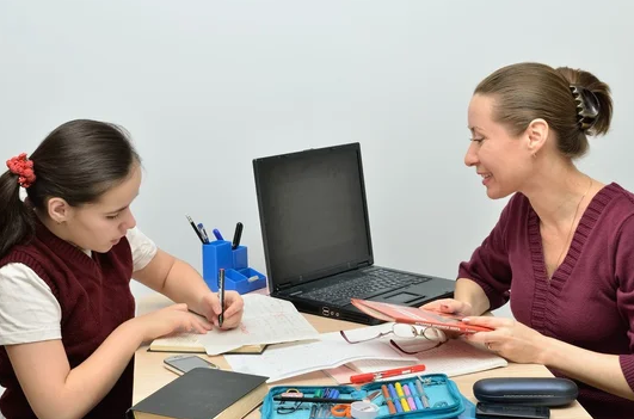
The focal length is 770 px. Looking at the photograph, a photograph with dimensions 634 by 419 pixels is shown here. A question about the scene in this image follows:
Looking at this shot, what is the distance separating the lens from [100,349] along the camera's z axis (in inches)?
54.0

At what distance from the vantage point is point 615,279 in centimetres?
143

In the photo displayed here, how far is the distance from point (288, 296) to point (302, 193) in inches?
10.8

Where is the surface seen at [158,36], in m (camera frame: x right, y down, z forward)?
(-0.44, -0.48, 2.13)

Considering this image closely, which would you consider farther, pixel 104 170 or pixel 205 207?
pixel 205 207

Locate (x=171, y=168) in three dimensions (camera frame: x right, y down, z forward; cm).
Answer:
(-41, -12, 219)

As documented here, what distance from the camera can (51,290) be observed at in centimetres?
138

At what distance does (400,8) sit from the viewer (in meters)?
2.29

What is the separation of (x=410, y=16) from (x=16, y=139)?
1.18 metres

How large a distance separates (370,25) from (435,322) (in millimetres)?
1203

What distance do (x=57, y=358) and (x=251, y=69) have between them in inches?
45.3

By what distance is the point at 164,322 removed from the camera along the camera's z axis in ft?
4.84

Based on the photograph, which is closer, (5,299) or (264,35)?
(5,299)

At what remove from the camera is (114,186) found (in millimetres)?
1397

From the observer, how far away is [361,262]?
202 cm

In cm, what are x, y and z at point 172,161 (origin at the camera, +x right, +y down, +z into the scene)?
(-41, -14, 219)

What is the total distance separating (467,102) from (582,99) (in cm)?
87

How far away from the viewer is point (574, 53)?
7.75ft

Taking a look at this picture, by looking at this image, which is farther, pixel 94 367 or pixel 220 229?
pixel 220 229

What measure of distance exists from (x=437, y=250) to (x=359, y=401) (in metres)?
1.35

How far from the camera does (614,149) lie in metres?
2.42
